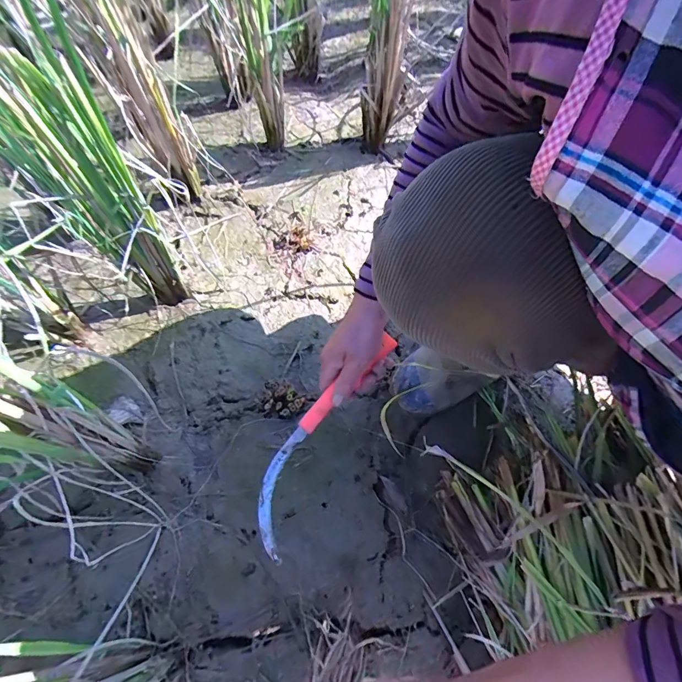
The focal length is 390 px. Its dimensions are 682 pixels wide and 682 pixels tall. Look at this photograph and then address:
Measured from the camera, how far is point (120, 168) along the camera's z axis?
470 mm

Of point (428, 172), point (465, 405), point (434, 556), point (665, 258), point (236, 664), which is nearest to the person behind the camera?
point (665, 258)

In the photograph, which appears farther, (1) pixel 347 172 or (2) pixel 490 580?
(1) pixel 347 172

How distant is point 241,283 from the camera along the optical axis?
0.713 meters

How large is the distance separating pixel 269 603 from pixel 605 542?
1.265 feet

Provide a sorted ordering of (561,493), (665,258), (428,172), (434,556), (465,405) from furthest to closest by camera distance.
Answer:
(465,405), (434,556), (561,493), (428,172), (665,258)

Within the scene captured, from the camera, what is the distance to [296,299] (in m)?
0.695

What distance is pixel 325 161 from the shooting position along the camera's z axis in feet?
2.845

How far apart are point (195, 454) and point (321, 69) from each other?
1.027m

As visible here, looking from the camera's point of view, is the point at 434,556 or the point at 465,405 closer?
the point at 434,556

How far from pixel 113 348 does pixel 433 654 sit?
642 mm

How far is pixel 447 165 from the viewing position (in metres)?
0.258

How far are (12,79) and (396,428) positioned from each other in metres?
0.589

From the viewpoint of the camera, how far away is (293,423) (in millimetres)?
582

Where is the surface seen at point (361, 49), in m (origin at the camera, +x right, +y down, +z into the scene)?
(0.055, -0.800, 1.074)

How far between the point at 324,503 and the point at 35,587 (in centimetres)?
38.2

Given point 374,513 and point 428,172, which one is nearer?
point 428,172

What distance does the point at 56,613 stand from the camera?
0.481 metres

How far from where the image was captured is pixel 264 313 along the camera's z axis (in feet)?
2.239

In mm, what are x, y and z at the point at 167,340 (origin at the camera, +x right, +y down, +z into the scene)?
(-292, 0, 660)

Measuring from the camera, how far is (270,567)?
500mm

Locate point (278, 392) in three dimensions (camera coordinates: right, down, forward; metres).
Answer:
(-0.094, 0.077, 0.586)

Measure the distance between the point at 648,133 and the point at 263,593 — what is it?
561 millimetres
